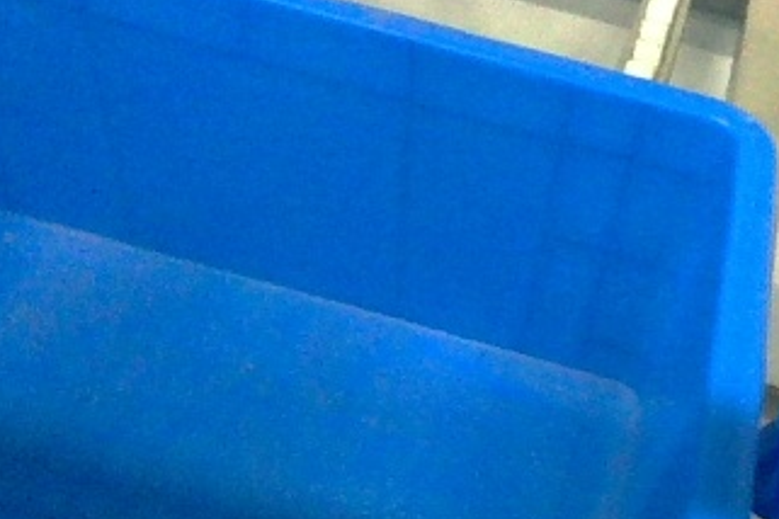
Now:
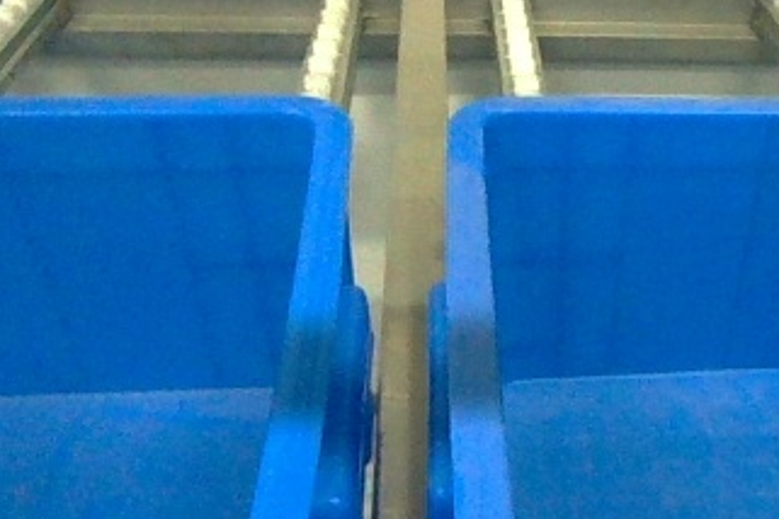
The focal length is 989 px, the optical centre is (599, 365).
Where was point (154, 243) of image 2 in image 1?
[521, 204]
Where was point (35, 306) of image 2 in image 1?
[382, 226]
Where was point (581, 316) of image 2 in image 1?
out of view
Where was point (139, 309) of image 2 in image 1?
[478, 258]
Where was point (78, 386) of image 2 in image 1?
[389, 308]
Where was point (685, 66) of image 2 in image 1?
out of view
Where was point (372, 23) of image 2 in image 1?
out of view
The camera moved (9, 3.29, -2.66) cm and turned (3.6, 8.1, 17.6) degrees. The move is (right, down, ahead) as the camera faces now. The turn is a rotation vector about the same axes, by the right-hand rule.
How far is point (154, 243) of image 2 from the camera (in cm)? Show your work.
In image 1: (521, 204)
Lens distortion: small
Without the rotation = (521, 204) rotated by (-3.6, -8.1, -17.6) degrees = (344, 316)
Parallax in x = 344 − 154 = 190 px
Pixels from centre = 344 − 599 = -255 px
Depth = (focal length × move right − pixels from centre × move ahead) / parallax = (989 × 9 − (-255) × (-2.66)) / 190 = (8901 − 678.3) / 190 = 8222.7 / 190 = 43.3 cm
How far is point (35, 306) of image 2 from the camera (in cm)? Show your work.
In image 1: (382, 226)
Lens distortion: small
Without the rotation = (382, 226) rotated by (-3.6, -8.1, -17.6) degrees = (209, 380)
Parallax in x = 209 − 35 = 174 px
Pixels from centre = 209 − 599 = -390 px
Depth = (focal length × move right − pixels from centre × move ahead) / parallax = (989 × 9 − (-390) × (-2.66)) / 174 = (8901 − 1037.4) / 174 = 7863.6 / 174 = 45.2 cm
